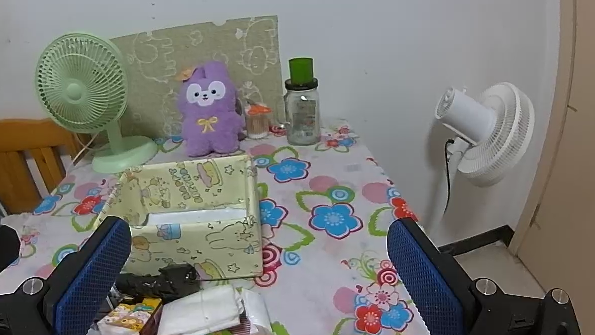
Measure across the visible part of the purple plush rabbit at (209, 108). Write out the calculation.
True size ≈ 12.8 cm
Edges: (181, 112), (235, 105)
Size in pixels = √((235 - 181)² + (112 - 105)²) = 54 px
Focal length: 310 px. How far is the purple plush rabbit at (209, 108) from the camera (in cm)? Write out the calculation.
Depth = focal length × true size / size in pixels = 310 × 12.8 / 54 = 73.5 cm
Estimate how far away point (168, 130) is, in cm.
83.0
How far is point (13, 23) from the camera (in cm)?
67.3
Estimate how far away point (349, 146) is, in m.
0.664
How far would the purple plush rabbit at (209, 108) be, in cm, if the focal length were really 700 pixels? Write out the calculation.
Depth = focal length × true size / size in pixels = 700 × 12.8 / 54 = 165.9 cm
